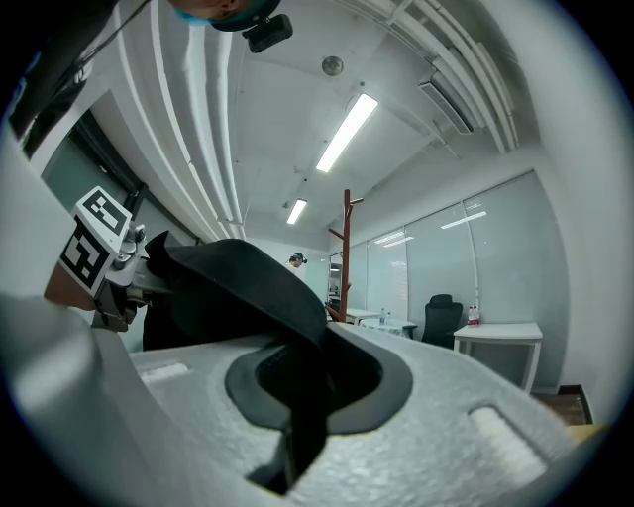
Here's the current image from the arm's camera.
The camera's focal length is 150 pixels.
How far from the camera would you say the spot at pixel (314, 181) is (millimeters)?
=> 3099 millimeters.
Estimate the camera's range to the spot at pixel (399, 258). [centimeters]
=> 260.1 centimeters.
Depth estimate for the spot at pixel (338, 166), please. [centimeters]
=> 264.7 centimeters.
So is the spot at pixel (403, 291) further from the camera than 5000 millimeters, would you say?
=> No.
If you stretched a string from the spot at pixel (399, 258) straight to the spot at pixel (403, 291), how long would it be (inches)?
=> 23.9 inches.
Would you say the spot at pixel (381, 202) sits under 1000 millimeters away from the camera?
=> No.
